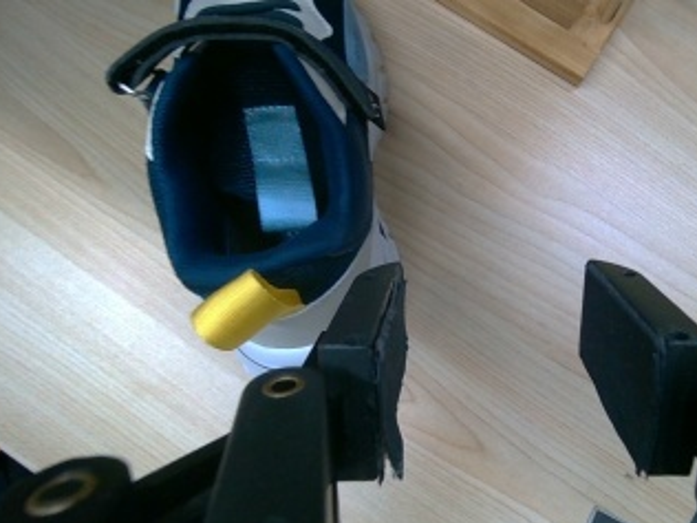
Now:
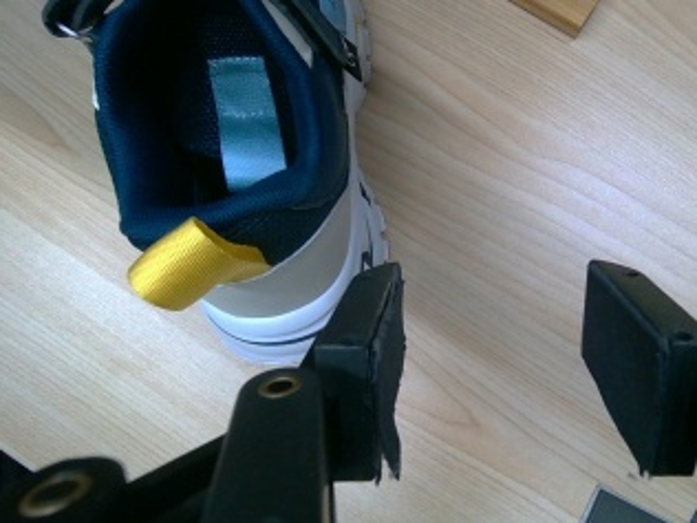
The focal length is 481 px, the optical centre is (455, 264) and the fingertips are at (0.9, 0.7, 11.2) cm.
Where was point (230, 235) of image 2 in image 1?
[277, 281]
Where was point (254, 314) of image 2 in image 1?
[283, 345]
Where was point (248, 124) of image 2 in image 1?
[280, 170]
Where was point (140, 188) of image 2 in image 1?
[186, 233]
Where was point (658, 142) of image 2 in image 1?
[653, 185]
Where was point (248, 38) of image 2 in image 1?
[281, 89]
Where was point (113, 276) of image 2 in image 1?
[140, 303]
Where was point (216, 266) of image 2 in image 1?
[268, 311]
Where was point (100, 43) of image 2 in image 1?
[159, 102]
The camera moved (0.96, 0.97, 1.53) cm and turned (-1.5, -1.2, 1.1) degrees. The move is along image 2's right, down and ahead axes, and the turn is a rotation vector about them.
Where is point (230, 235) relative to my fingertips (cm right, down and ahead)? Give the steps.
In image 1: (277, 281)
Lens distortion: small
Without the rotation = (277, 281) rotated by (1.5, 1.2, -1.1) degrees = (289, 272)
Parallax in x = 289 - 230 = 59 px
Pixels from centre = 289 - 455 = -166 px
Depth = (focal length * move right - pixels from centre * move ahead) / parallax = (481 * 0.96 - (-166) * 1.53) / 59 = (461.76 - (-253.98)) / 59 = 715.74 / 59 = 12.1 cm
Right of the camera = (x - centre x) * depth / focal length = (230 - 455) * 12.1 / 481 = -5.7 cm
Down from the camera = (y - centre y) * depth / focal length = (235 - 264) * 12.1 / 481 = -0.7 cm
From the fingertips = (right, down, depth) - fingertips = (-5.7, -0.7, 12.1) - (0.9, 0.7, 11.2) = (-6.6, -1.4, 0.9) cm
Between the fingers? no
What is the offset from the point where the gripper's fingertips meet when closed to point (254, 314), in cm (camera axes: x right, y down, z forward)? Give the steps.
In image 1: (283, 345)
Lens distortion: small
Without the rotation = (283, 345) rotated by (1.5, 1.2, -1.1) degrees = (296, 335)
Parallax in x = 296 - 254 = 42 px
Pixels from centre = 296 - 455 = -159 px
Depth = (focal length * move right - pixels from centre * move ahead) / parallax = (481 * 0.96 - (-159) * 1.53) / 42 = (461.76 - (-243.27)) / 42 = 705.03 / 42 = 16.8 cm
Right of the camera = (x - centre x) * depth / focal length = (254 - 455) * 16.8 / 481 = -7.0 cm
Down from the camera = (y - centre y) * depth / focal length = (314 - 264) * 16.8 / 481 = 1.7 cm
From the fingertips = (right, down, depth) - fingertips = (-7.0, 1.7, 16.8) - (0.9, 0.7, 11.2) = (-7.9, 1.0, 5.6) cm
Between the fingers? no
